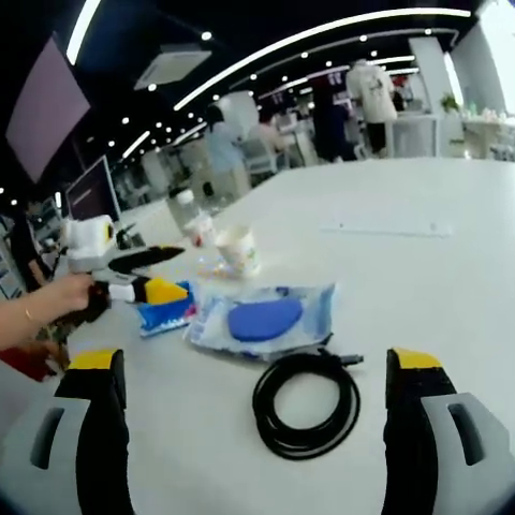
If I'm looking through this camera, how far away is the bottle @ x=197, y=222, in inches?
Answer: 17.0 inches.
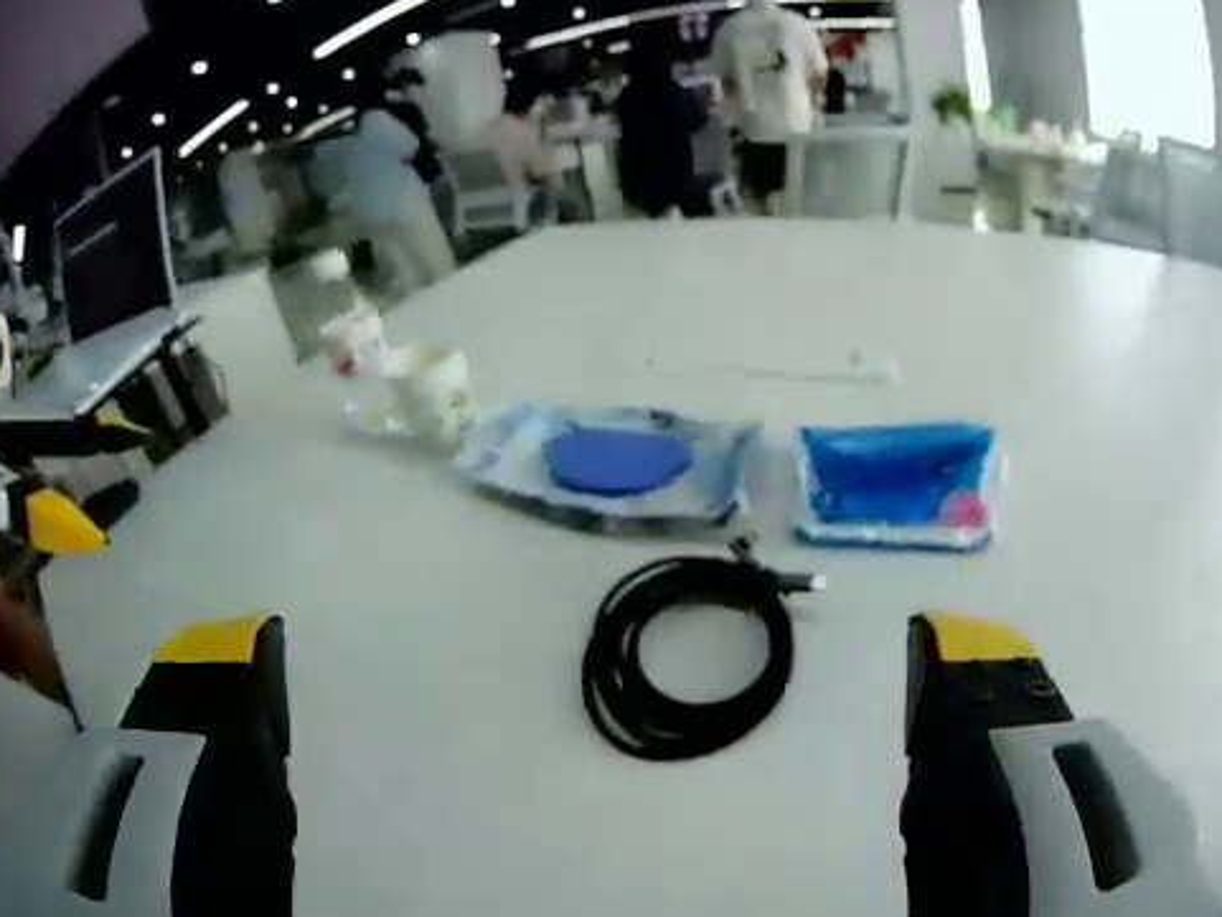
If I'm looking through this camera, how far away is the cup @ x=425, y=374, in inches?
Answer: 15.9 inches.
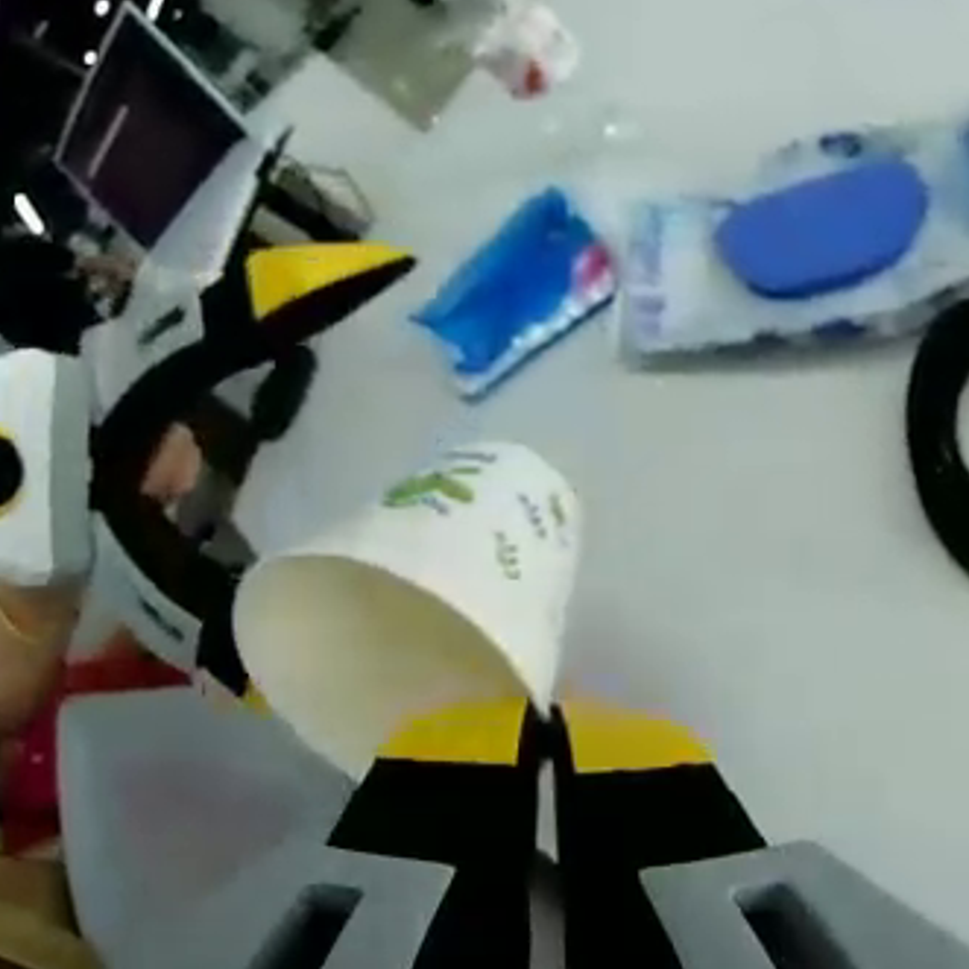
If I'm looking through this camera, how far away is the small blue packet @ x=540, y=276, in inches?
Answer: 14.7 inches.
